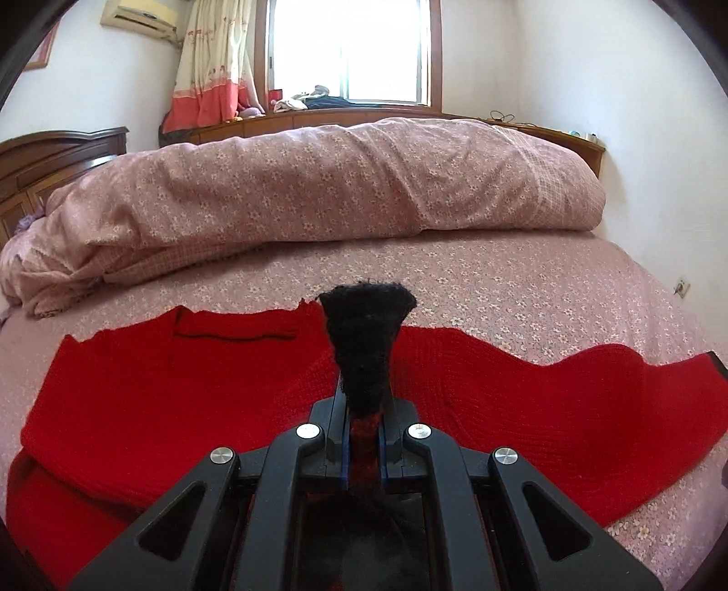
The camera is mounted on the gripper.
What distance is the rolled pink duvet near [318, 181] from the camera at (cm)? 31.8
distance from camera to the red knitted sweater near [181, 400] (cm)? 17.3
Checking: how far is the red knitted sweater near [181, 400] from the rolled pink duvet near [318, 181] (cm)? 28.1
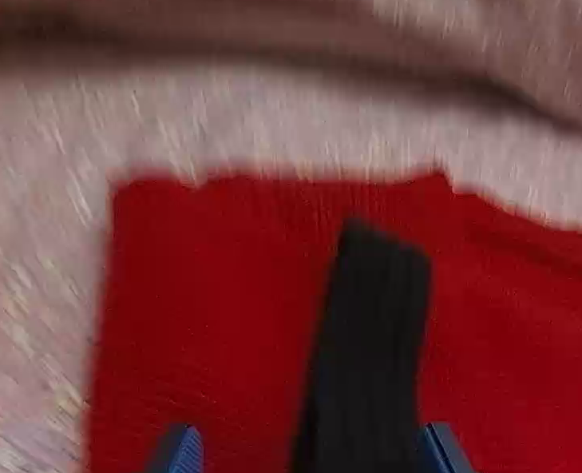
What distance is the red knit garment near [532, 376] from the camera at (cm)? 17.8
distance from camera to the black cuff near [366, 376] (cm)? 14.6
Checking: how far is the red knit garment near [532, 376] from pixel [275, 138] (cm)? 17.3
